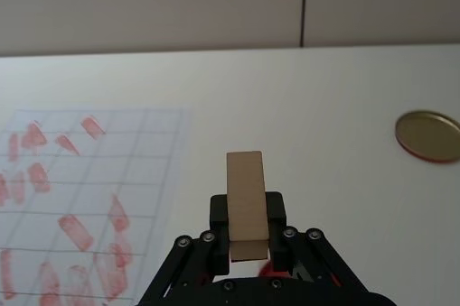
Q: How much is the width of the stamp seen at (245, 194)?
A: 1.7 centimetres
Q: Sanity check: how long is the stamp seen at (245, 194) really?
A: 4.8 centimetres
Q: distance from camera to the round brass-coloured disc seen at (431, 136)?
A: 34.4 centimetres
